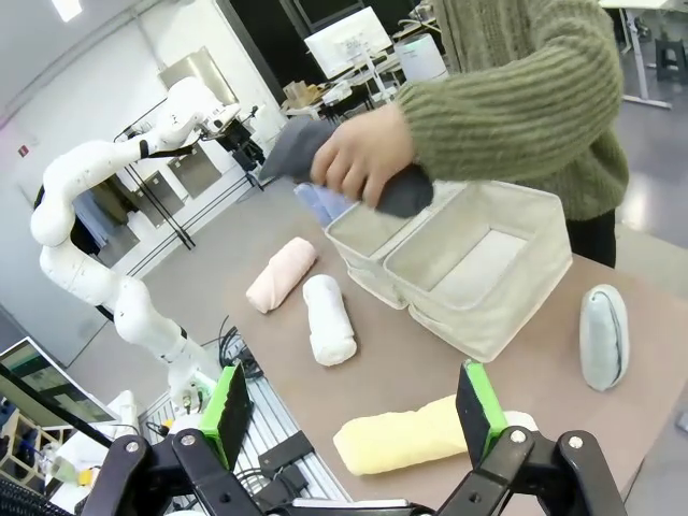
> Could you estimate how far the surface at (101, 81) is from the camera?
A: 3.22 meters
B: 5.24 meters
A: 3.22 meters
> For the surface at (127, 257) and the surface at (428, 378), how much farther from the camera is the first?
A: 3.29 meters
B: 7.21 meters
A: 3.29 meters
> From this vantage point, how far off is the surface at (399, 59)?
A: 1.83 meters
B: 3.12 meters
B: 3.12 meters
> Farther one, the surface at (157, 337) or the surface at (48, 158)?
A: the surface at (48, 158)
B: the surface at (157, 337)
A: the surface at (48, 158)
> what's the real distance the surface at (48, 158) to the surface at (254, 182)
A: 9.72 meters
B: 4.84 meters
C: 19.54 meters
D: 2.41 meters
D: 2.41 meters
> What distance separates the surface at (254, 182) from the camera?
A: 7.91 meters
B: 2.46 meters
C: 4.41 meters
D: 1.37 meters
C: 4.41 meters
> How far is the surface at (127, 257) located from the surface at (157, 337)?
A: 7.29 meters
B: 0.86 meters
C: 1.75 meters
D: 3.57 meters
D: 3.57 meters
